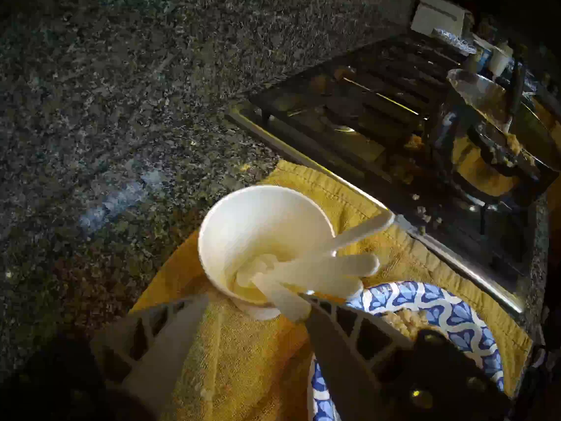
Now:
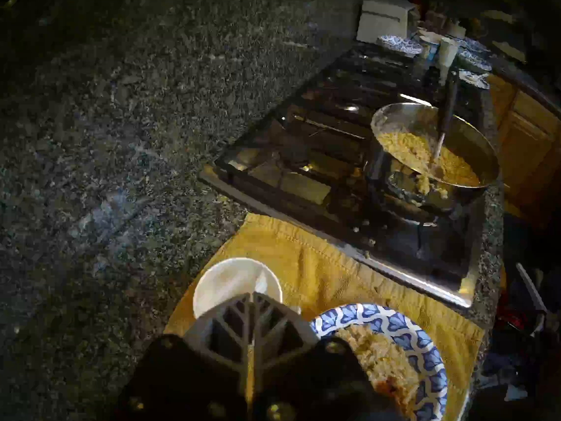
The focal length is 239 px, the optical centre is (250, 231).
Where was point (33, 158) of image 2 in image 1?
[42, 39]
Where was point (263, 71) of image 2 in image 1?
[317, 22]
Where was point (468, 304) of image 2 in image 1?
[520, 309]
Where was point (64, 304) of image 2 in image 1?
[42, 229]
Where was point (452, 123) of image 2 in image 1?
[519, 110]
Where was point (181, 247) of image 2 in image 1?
[193, 184]
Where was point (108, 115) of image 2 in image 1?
[138, 11]
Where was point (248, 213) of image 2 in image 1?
[281, 161]
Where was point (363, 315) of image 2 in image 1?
[423, 298]
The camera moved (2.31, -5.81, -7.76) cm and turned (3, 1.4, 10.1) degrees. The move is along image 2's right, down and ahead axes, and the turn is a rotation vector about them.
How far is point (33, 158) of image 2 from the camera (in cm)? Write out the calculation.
Match in image 1: (42, 39)
Lens distortion: too large to triangulate
Estimated depth: about 26.5 cm
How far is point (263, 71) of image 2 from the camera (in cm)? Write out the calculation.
Match in image 1: (317, 22)
Lens distortion: too large to triangulate
Estimated depth: about 57.3 cm
